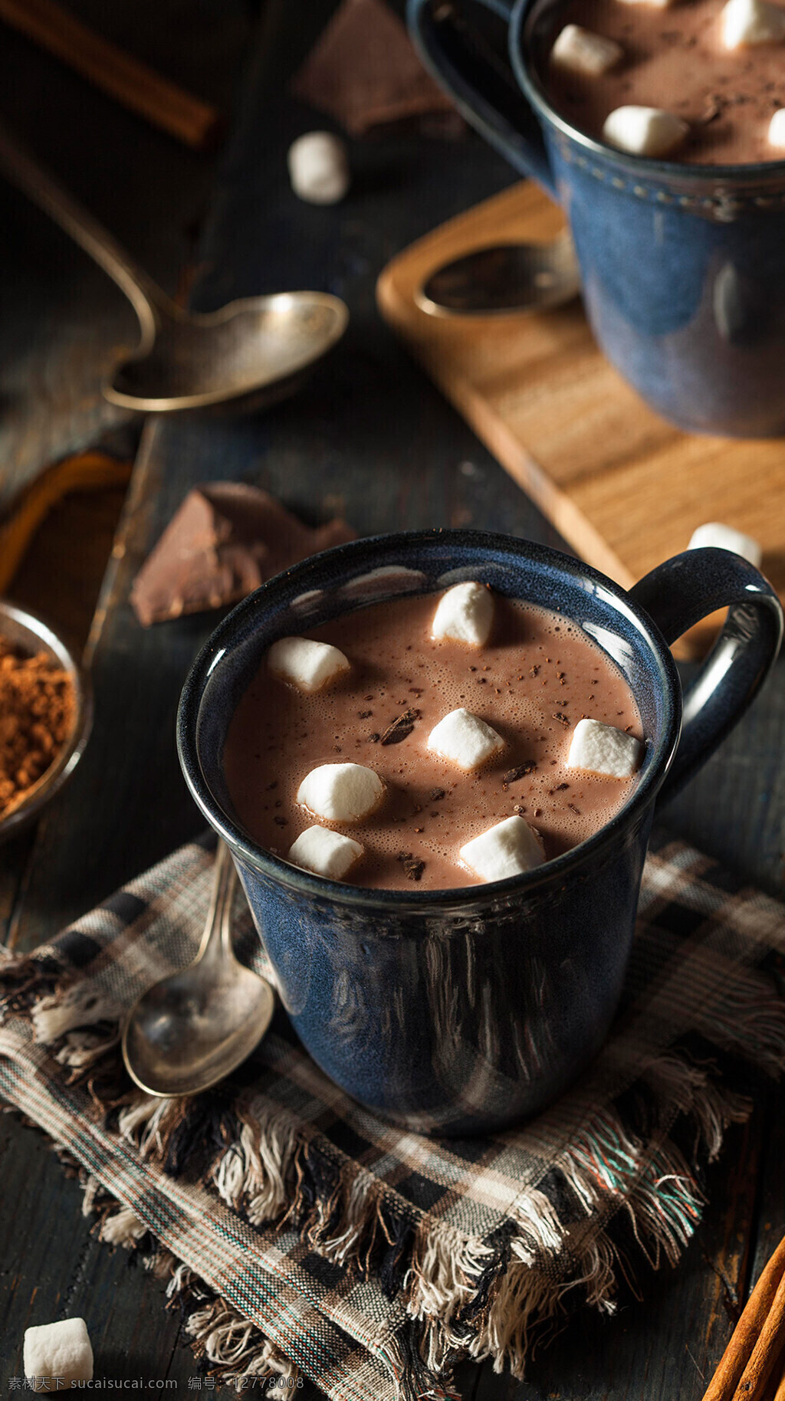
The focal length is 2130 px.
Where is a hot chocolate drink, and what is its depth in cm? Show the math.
Pixel: (433, 743)
Edges: (223, 764), (639, 717)
Size in pixels = √((639 - 223)² + (764 - 717)²) = 419 px
Real size ≈ 7.3 cm
Depth = focal length × real size / size in pixels = 2130 × 7.3 / 419 = 37.1 cm
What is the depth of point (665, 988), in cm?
41.7
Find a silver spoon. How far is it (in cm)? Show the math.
Pixel: (198, 1010)
Edges: (164, 1097), (228, 851)
Size in pixels = √((228 - 164)² + (1097 - 851)²) = 254 px
Real size ≈ 5.0 cm
Depth = focal length × real size / size in pixels = 2130 × 5.0 / 254 = 41.9 cm
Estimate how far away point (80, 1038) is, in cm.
41.9
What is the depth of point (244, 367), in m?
0.57
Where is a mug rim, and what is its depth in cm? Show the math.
Pixel: (425, 897)
Edges: (177, 746), (678, 712)
Size in pixels = √((678 - 177)² + (746 - 712)²) = 502 px
Real size ≈ 8.2 cm
Depth = focal length × real size / size in pixels = 2130 × 8.2 / 502 = 34.8 cm
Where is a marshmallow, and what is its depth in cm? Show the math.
Pixel: (341, 792)
Edges: (297, 792), (383, 792)
Size in pixels = 383 - 297 = 86 px
Real size ≈ 1.4 cm
Depth = focal length × real size / size in pixels = 2130 × 1.4 / 86 = 34.7 cm
